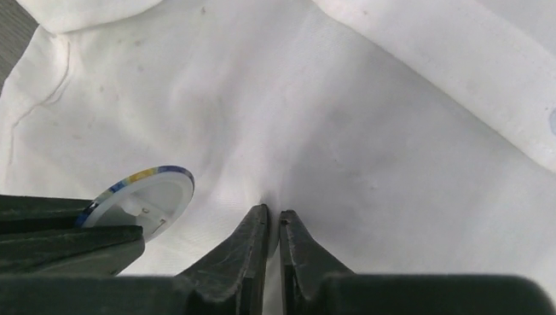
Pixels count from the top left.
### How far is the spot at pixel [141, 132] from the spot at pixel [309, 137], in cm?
7.3 centimeters

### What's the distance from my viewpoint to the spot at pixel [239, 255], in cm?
9.5 centimeters

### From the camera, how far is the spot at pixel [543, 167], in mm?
121 millimeters

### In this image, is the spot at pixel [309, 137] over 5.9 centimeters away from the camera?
yes

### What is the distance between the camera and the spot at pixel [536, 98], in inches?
4.8 inches

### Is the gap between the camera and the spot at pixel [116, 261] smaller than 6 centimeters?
no

